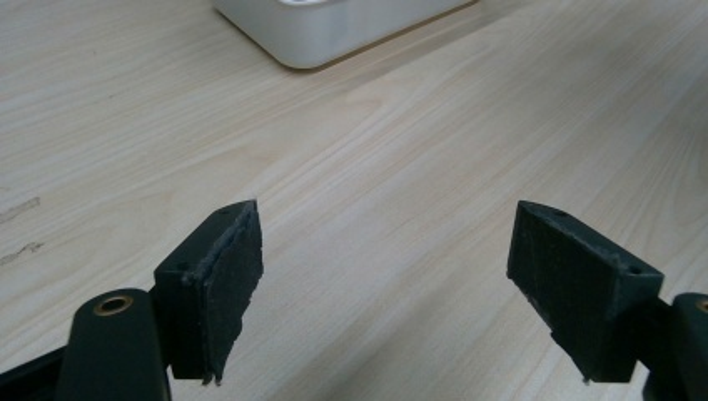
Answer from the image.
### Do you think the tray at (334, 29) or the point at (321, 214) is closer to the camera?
The point at (321, 214) is the nearer one.

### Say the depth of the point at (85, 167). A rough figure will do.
19 cm.

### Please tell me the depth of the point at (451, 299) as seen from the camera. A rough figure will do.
16 cm, roughly.

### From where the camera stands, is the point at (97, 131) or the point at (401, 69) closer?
The point at (97, 131), by the look of it.

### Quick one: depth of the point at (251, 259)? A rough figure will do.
Looks like 9 cm.

